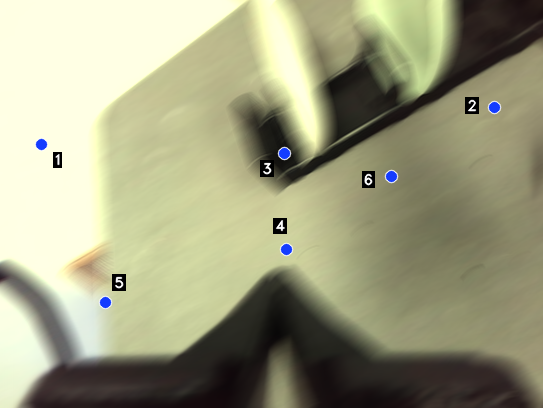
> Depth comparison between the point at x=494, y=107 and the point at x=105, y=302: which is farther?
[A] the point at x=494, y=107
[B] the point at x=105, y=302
B
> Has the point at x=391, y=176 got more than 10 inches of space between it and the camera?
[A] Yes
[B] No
A
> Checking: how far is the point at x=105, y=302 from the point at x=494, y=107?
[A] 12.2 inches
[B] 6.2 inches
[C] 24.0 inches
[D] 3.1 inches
C
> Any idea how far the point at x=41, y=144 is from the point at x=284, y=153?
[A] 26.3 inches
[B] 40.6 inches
A
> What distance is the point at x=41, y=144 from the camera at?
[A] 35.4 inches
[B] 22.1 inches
A
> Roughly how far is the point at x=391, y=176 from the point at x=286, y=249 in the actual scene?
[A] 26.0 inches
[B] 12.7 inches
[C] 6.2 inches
C
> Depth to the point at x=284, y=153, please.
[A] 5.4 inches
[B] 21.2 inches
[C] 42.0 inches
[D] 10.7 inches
B
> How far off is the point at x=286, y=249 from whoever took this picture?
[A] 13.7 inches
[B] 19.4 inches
B
